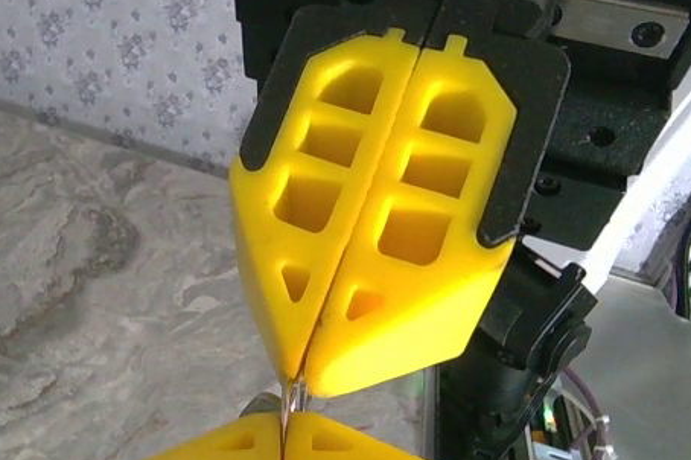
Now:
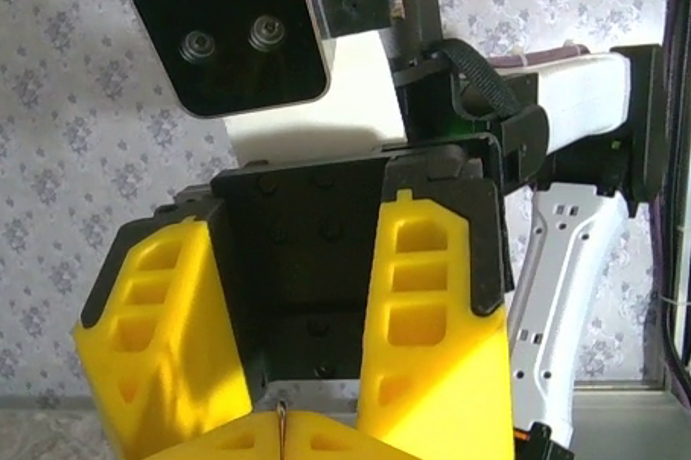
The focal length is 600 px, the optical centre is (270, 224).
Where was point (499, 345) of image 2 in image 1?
moved
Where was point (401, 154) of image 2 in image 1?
moved
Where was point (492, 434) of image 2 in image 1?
moved
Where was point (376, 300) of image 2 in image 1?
moved
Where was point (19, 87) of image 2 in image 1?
out of view
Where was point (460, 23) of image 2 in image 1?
out of view
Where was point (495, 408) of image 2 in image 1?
moved
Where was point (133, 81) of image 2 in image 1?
out of view
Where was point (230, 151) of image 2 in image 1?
out of view
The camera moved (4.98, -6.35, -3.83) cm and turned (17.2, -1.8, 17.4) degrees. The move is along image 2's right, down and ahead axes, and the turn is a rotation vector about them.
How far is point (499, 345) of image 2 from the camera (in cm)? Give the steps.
Same point in image 1: it moved, so can't triangulate
Depth by eye ≈ 10.4 cm
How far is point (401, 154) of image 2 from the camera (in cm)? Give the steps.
Same point in image 1: it moved, so can't triangulate
Depth by eye ≈ 15.9 cm
